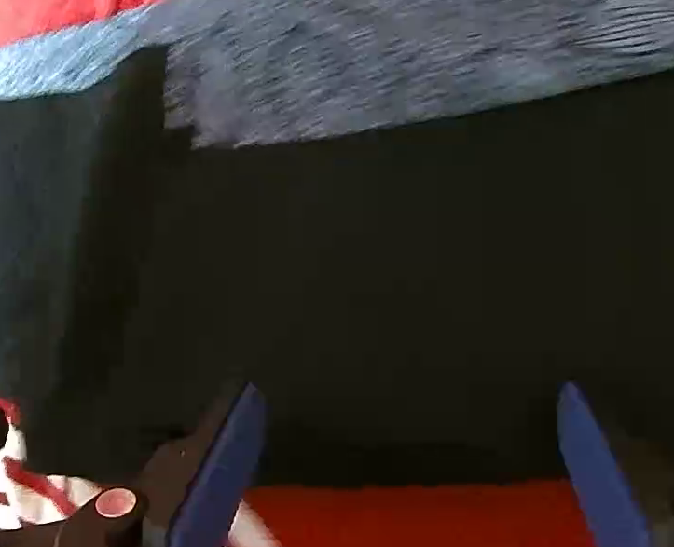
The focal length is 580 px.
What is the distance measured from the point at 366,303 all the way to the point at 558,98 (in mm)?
82

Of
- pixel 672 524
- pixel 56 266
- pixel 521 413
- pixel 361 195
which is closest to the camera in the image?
pixel 672 524

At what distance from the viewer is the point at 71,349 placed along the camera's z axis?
0.21m

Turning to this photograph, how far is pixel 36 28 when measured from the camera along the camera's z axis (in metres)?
0.33

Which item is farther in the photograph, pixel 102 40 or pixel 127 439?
pixel 102 40

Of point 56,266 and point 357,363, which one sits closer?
point 357,363

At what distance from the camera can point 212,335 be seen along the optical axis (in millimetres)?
185

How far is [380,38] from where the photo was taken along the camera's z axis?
0.17 m

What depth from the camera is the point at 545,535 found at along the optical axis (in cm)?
15.1

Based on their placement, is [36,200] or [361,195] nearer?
[361,195]

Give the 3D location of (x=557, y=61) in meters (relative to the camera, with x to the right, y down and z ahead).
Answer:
(0.063, -0.061, 0.150)

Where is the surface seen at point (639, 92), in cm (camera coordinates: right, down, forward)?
(8.5, -5.1, 14.1)

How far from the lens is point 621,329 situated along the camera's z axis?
137 millimetres

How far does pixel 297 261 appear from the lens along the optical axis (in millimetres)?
175

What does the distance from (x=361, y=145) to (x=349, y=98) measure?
1.7 cm

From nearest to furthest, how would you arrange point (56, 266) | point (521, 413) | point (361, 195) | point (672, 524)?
1. point (672, 524)
2. point (521, 413)
3. point (361, 195)
4. point (56, 266)

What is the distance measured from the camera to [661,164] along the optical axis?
0.451 feet

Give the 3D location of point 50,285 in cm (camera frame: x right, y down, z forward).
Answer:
(-12.9, 0.7, 23.5)

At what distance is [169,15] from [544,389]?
8.29 inches

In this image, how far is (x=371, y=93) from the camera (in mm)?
172

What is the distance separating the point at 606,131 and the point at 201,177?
0.13m

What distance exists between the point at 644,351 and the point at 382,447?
0.254 feet
